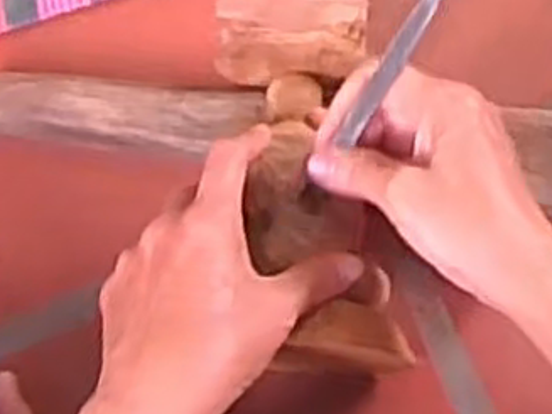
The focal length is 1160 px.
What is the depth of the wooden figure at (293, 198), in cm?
56.0
